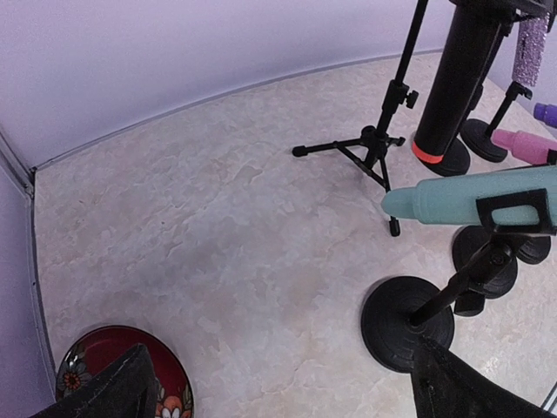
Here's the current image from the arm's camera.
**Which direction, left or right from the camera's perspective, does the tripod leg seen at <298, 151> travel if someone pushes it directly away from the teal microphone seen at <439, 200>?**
left

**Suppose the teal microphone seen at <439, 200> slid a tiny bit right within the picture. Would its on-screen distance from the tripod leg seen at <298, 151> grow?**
yes

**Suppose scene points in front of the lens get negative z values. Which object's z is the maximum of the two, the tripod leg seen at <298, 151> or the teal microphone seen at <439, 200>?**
the teal microphone

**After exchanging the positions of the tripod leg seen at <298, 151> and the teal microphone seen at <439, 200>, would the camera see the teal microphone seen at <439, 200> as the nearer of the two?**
no

